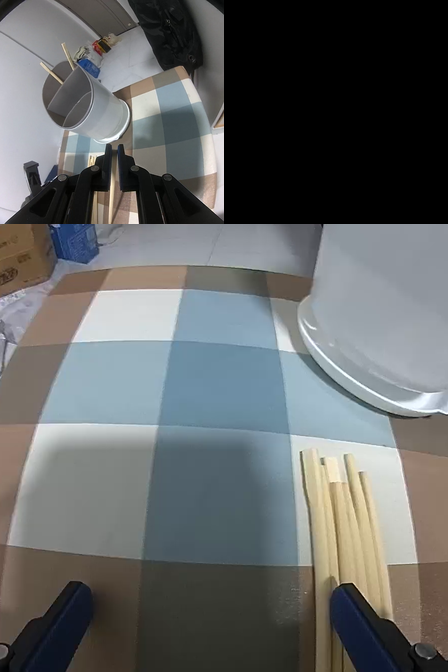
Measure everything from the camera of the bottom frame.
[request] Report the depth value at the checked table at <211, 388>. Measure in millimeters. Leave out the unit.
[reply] 158
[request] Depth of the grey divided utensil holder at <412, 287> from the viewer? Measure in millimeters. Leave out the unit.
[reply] 97
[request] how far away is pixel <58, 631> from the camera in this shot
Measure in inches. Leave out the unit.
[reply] 2.8
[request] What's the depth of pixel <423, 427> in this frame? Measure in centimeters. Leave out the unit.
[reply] 16.4
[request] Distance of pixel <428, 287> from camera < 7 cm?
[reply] no
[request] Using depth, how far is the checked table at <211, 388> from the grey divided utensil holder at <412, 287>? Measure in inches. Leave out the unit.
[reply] 4.3
